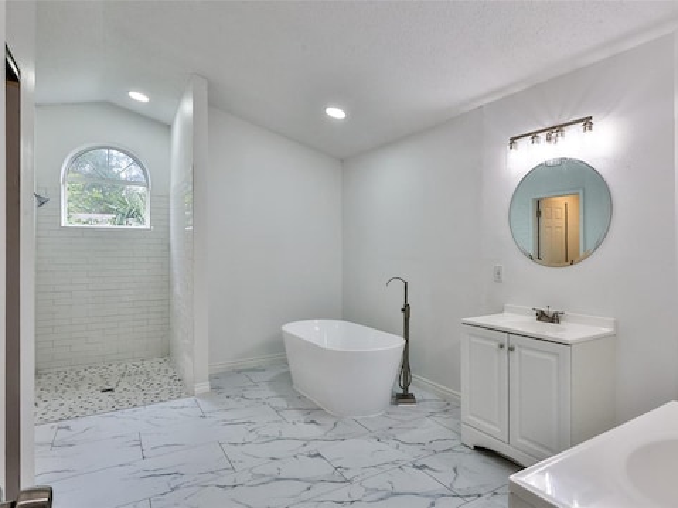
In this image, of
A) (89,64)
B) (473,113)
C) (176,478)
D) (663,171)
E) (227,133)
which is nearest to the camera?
(663,171)

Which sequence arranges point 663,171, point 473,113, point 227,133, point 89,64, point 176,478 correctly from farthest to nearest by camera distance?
point 227,133 → point 89,64 → point 473,113 → point 176,478 → point 663,171

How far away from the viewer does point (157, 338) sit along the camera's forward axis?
5.25m

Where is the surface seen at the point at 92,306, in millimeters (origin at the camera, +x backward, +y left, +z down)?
(-4935, 2703, 580)

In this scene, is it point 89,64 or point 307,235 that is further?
point 307,235

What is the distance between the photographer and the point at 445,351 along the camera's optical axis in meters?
3.60

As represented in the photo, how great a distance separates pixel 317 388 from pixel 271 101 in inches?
104

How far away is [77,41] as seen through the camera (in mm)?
3535

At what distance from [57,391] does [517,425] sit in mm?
4020

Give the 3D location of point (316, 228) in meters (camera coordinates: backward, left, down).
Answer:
(-5.09, 0.25, -0.31)

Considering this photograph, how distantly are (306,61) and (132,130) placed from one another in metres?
2.89

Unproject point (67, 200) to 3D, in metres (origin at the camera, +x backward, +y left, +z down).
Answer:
(-4.88, 2.94, -0.59)

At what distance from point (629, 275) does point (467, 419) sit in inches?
52.6

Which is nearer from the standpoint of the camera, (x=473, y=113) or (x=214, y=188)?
(x=473, y=113)

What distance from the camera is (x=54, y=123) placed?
4762 millimetres

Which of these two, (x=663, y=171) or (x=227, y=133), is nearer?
(x=663, y=171)

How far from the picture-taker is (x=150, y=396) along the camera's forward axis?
3.91 metres

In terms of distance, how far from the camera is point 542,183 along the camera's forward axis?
2.72 m

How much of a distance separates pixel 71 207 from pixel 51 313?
45.6 inches

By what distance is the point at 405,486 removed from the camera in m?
2.29

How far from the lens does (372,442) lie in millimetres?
2838

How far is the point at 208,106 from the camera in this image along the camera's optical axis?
14.8 ft

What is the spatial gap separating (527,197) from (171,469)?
287cm
